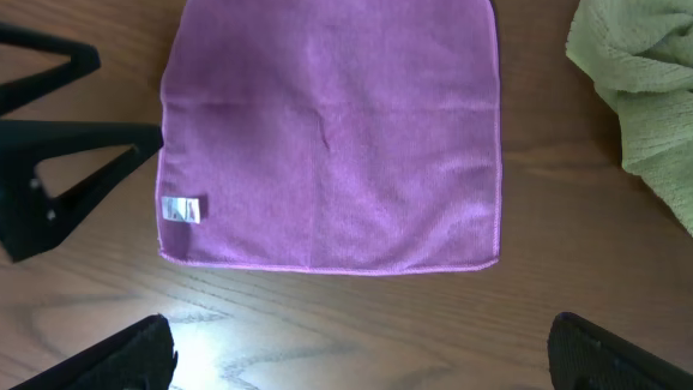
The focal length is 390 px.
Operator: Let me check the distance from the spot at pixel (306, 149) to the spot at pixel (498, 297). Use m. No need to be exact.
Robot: 0.21
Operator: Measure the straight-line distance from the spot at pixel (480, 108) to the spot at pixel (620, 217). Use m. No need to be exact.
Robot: 0.16
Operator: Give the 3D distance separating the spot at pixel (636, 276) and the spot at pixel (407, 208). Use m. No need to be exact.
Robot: 0.21
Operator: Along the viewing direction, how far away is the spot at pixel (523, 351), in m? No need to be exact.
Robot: 0.33
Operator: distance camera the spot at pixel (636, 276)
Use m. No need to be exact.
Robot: 0.33
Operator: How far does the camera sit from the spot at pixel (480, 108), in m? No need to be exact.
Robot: 0.34
